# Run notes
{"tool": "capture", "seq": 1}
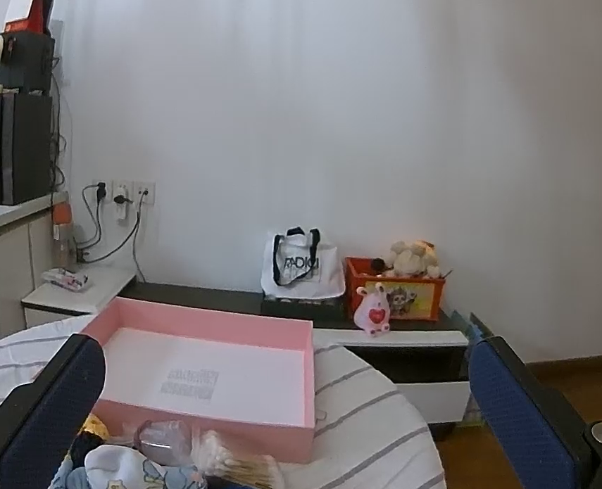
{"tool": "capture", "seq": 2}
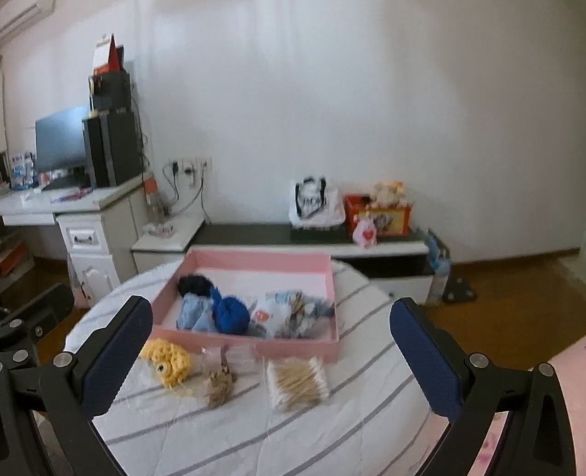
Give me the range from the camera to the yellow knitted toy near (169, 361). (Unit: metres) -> That's 0.32 m.
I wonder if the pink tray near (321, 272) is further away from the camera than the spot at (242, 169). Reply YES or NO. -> NO
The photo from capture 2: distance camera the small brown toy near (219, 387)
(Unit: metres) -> Maybe 0.30 m.
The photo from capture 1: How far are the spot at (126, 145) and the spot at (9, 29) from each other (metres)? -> That's roughly 0.65 m.
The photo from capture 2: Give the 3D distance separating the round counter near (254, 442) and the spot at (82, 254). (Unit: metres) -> It's about 1.30 m.
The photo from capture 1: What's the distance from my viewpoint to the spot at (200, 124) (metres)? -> 1.51 m from the camera.
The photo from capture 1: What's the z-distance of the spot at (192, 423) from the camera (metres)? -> 0.36 m, roughly.
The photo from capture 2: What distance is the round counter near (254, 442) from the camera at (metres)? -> Looks like 0.25 m.
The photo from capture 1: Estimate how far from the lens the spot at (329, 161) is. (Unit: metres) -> Somewhere near 1.57 m.
